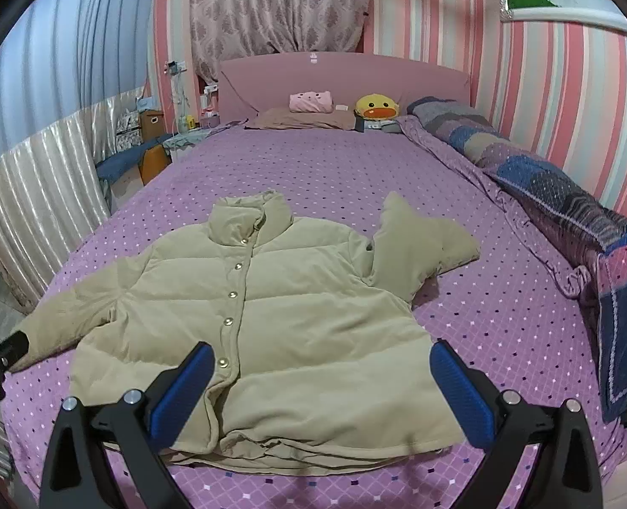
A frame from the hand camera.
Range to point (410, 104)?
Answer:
Roughly 161.5 cm from the viewpoint.
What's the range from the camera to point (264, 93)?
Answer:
167.2 cm.
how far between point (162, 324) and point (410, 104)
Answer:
approx 200.1 cm
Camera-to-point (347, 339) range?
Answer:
33.4 cm or so.
